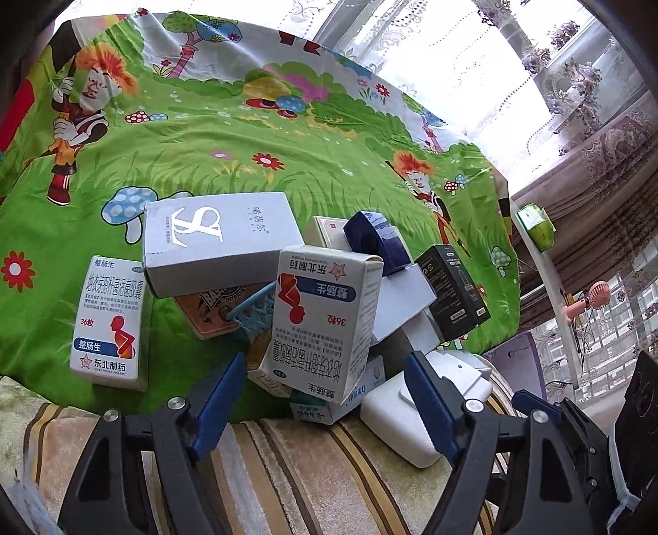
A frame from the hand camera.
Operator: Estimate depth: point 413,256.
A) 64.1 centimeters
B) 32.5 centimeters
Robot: B
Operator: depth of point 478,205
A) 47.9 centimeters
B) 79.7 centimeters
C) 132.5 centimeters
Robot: A
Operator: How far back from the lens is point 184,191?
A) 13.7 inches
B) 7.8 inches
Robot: B
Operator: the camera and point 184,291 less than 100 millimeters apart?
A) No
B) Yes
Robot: A
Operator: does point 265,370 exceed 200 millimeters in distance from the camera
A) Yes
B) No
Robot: B
